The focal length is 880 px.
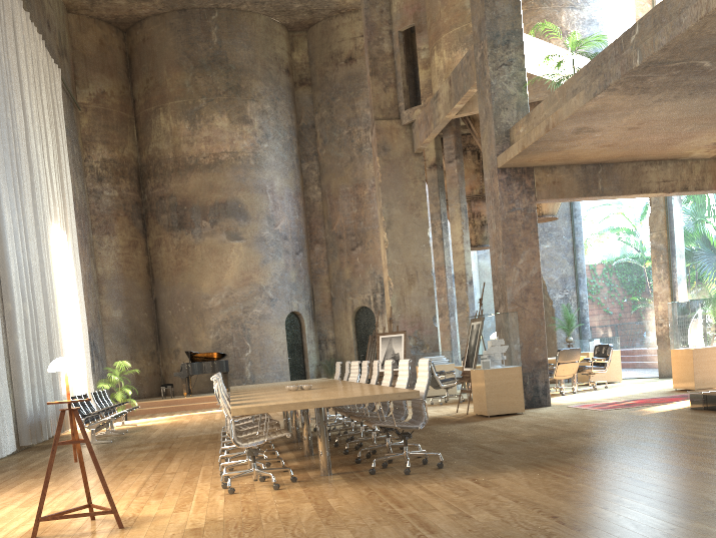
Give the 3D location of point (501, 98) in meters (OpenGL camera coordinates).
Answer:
(2.28, 2.65, -14.43)

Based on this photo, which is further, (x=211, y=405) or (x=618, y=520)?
(x=211, y=405)

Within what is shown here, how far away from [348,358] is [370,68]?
10.1 metres

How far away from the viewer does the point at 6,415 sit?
13.5 meters

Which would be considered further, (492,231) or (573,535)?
(492,231)

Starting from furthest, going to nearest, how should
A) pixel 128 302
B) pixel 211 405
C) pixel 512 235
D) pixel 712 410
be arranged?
pixel 128 302
pixel 211 405
pixel 512 235
pixel 712 410

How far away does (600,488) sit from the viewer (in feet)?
20.0

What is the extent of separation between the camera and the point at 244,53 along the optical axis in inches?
1096

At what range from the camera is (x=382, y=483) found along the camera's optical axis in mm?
7335

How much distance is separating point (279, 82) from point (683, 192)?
16498 mm

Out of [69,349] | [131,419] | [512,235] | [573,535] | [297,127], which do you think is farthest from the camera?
[297,127]

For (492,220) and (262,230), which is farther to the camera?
(262,230)

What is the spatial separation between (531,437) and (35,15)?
1688 centimetres

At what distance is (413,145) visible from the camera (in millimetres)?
21381

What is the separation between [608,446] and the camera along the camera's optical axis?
330 inches

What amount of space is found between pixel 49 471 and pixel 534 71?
39.3ft

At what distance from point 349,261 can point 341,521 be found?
74.3ft

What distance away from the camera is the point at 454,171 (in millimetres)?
20566

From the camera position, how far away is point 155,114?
27801 mm

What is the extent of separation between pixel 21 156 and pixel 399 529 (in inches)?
543

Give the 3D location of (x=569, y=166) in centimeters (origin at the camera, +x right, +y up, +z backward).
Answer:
(341, 163, -1448)

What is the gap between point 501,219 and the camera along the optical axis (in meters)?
14.2

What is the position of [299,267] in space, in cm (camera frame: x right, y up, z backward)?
(-182, 0, -2822)
